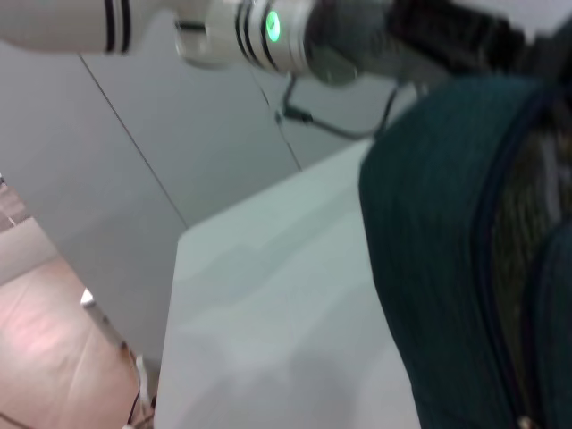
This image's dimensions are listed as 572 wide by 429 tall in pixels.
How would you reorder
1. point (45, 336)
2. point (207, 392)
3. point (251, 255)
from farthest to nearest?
point (45, 336)
point (251, 255)
point (207, 392)

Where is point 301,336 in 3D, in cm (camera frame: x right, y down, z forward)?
(0.7, 8.5, 38.4)

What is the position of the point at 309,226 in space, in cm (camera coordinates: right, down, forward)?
(1.8, 1.0, 53.9)

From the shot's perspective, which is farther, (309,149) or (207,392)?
(309,149)

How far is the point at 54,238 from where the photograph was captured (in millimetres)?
1523

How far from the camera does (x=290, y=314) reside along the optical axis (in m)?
0.415

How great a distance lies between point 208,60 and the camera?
1.373 feet

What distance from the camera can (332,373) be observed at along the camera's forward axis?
338mm

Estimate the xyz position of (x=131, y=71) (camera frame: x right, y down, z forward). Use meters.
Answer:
(-0.407, -0.368, 1.387)

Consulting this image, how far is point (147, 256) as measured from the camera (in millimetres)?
1552

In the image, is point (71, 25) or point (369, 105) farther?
point (369, 105)

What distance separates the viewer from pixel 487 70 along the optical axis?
24.0 centimetres

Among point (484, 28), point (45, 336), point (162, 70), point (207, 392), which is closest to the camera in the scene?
point (484, 28)

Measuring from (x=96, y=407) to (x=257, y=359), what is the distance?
1.482m

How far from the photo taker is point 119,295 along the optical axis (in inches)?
63.27

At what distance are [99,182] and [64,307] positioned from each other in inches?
45.73

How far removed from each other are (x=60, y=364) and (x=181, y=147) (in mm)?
1040

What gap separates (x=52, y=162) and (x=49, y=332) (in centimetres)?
106.9

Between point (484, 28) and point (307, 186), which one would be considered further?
point (307, 186)

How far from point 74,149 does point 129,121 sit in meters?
0.165

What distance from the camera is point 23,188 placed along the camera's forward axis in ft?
4.791

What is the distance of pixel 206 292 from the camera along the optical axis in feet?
1.660

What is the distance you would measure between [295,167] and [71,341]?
3.965 ft
